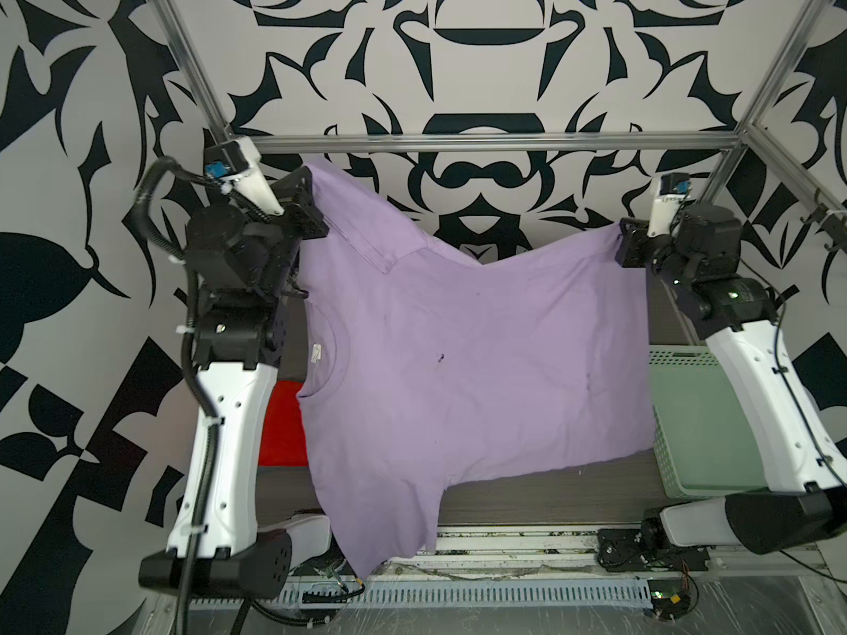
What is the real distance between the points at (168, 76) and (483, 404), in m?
0.939
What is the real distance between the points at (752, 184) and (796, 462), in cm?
71.5
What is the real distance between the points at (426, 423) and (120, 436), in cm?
50.9
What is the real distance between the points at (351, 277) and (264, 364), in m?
0.210
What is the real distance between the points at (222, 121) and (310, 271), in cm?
57.0
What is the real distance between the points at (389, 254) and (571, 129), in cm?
59.2
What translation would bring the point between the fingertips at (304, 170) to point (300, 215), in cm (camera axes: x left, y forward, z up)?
-2.2, -6.9, -8.0
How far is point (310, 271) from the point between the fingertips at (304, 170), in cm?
14.6
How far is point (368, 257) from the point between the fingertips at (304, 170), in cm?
15.1
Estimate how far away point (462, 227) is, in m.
1.176
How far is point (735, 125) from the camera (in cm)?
93.8
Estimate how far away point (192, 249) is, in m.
0.385
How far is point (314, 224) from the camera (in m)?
0.511
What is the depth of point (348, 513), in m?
0.654
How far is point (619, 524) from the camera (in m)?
0.805
